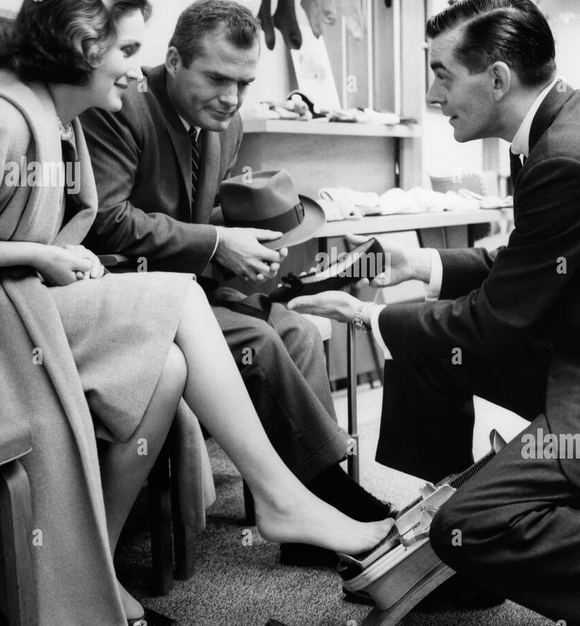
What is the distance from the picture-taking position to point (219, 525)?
2613 millimetres

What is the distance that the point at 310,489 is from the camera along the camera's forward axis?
2230 mm

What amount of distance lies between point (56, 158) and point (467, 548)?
1034 mm

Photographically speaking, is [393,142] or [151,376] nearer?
[151,376]

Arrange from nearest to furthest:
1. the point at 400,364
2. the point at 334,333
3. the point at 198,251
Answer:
the point at 400,364 → the point at 198,251 → the point at 334,333

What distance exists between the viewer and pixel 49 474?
5.71 feet

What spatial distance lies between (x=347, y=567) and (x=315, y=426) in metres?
0.33

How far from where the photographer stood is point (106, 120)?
8.20 feet

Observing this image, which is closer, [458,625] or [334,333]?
[458,625]

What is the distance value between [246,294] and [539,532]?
174 cm

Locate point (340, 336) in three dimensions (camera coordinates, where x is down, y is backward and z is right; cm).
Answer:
(10, -418, 21)

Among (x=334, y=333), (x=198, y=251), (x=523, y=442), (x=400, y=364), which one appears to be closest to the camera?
(x=523, y=442)

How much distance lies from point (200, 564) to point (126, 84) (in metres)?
1.09

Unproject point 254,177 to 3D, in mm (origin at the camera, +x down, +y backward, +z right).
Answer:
(-375, -2770, -97)

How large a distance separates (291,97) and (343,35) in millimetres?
1255

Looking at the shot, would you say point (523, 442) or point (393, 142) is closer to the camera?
point (523, 442)

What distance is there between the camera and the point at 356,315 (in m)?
1.99

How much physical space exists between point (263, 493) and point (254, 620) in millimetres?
257

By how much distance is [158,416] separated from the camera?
1928mm

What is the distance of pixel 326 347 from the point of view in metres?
3.80

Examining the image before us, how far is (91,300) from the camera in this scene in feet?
6.22

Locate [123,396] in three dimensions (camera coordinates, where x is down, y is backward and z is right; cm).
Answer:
(15, -185, -30)

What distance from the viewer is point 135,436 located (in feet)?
6.32
